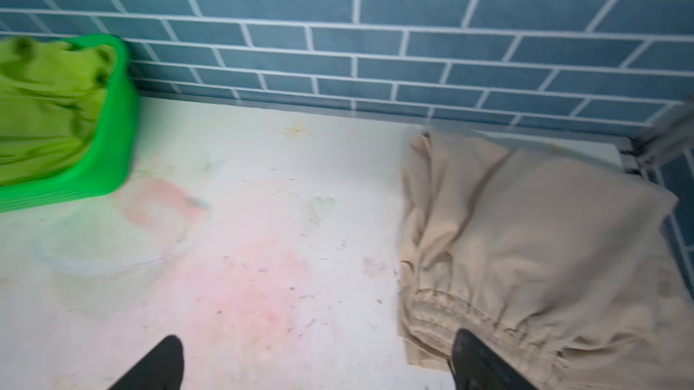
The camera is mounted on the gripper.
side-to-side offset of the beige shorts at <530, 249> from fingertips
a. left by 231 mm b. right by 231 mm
b. right by 231 mm
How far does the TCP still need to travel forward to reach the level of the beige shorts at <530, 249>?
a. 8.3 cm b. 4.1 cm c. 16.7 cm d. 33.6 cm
c. 16.7 cm
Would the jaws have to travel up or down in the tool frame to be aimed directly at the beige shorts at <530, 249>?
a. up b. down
b. down
